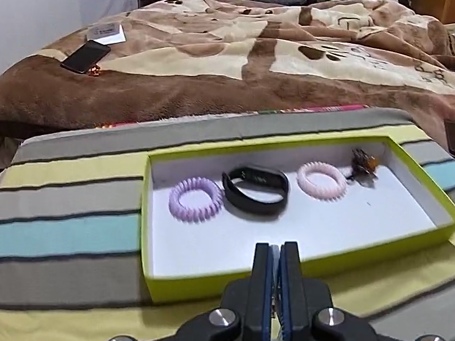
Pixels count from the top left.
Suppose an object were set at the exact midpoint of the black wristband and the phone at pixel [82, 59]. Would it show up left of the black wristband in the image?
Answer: yes
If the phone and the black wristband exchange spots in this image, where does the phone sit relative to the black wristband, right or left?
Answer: right
